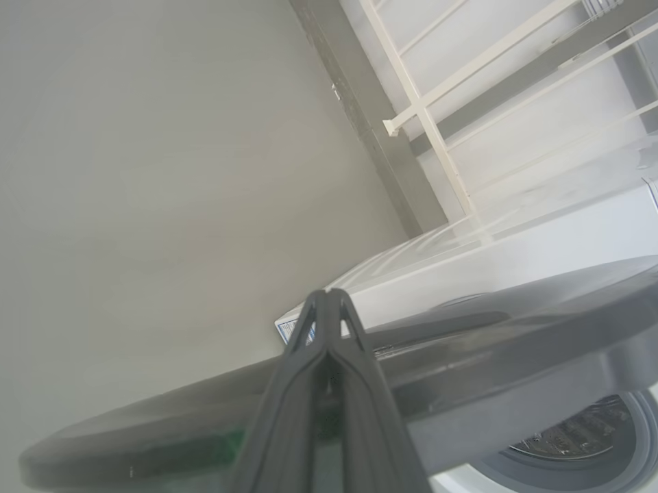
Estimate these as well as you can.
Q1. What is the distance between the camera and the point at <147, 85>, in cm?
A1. 69.6 cm.

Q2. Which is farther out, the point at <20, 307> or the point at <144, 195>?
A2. The point at <144, 195>.

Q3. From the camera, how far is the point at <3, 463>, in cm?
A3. 41.2 cm.

